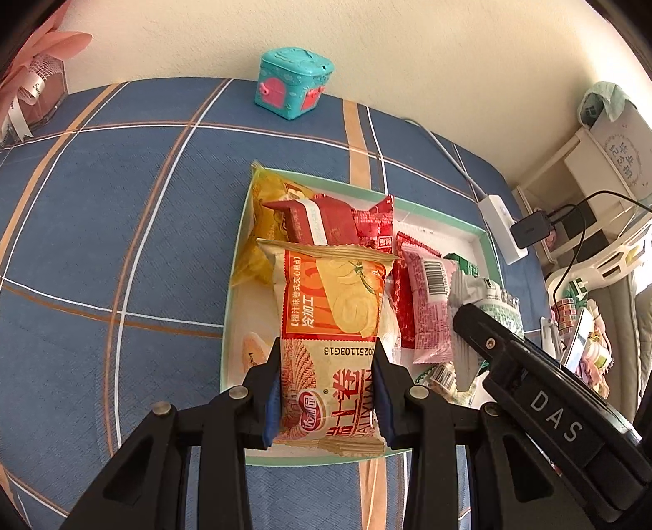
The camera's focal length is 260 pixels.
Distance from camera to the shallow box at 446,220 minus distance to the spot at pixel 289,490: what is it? ~14.2 cm.
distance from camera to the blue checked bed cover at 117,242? ~16.9 cm.
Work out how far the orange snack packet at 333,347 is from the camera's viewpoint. ~9.1 cm.
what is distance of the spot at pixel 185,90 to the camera ~27.4 cm.
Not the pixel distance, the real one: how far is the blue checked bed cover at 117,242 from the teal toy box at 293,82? ~25.6 cm.
